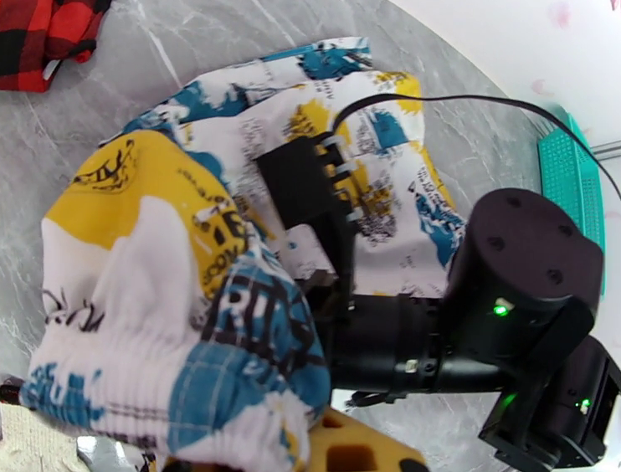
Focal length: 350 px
depth reading for the spot at pixel (483, 78)	511 mm.
the spot at pixel (66, 369) z-depth	48 mm.
est. distance the spot at pixel (483, 78) to the spot at pixel (334, 87)	373 mm.
camera depth of the spot at pixel (555, 428)	115 mm.
sensor-to-spot at pixel (334, 87) distance	308 mm.
